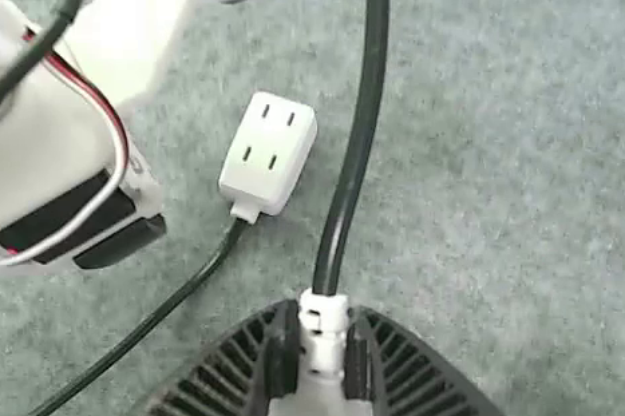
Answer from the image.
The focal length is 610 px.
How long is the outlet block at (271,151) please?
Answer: 60 millimetres
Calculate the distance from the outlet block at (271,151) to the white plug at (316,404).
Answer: 160 millimetres
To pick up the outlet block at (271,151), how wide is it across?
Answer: 34 millimetres
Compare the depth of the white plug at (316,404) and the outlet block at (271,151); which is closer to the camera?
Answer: the white plug
